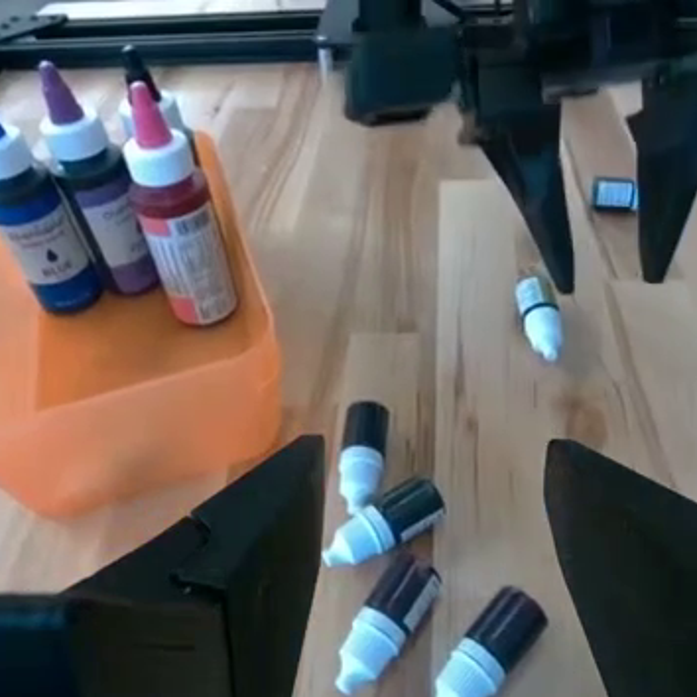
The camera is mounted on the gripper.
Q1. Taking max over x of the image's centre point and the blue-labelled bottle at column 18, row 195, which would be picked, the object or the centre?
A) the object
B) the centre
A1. B)

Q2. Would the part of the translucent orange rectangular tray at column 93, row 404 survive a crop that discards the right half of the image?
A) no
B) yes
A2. B)

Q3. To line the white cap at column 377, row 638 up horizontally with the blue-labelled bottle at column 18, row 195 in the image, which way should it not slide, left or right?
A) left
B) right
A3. B)

